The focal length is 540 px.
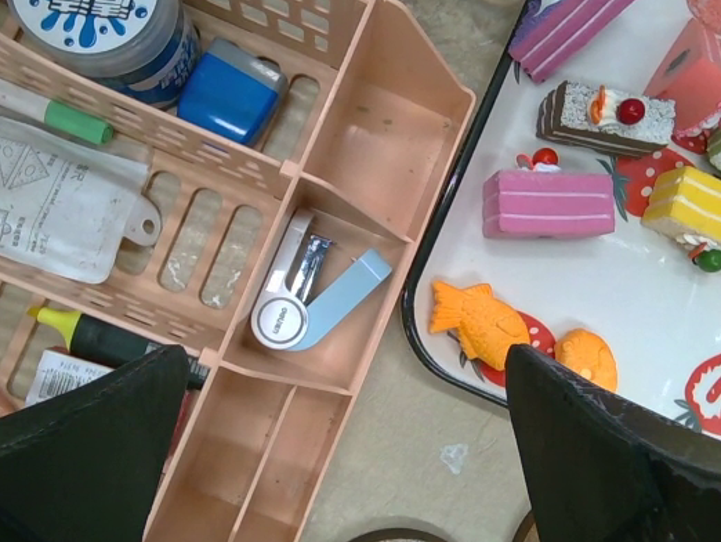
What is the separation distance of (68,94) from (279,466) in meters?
0.208

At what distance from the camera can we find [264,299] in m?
0.244

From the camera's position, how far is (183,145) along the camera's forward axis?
0.254 m

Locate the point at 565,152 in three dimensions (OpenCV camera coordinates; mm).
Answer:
(121, -70, 313)

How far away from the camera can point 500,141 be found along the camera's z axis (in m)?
0.310

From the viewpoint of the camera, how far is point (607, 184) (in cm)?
28.6

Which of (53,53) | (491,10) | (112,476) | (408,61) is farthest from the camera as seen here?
(491,10)

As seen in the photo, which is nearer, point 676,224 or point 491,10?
point 676,224

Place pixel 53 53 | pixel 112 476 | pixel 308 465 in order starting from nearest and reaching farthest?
pixel 112 476 < pixel 53 53 < pixel 308 465

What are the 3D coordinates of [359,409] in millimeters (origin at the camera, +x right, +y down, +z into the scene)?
(0, 77, 300)

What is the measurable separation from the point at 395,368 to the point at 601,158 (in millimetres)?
175

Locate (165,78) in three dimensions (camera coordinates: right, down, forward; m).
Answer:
(-0.094, -0.092, 0.258)

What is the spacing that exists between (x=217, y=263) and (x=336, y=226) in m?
0.072

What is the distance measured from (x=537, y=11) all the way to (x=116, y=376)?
11.10 inches

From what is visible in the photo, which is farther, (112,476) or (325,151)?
(325,151)

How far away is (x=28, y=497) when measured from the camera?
80 mm

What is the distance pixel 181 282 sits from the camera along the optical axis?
292 mm

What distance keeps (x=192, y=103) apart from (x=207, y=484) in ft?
0.638

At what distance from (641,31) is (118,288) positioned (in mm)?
340

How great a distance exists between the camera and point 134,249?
0.947ft

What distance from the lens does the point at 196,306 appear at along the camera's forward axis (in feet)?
0.951

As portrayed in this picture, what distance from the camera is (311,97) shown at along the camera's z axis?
303 mm

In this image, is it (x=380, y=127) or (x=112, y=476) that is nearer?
(x=112, y=476)
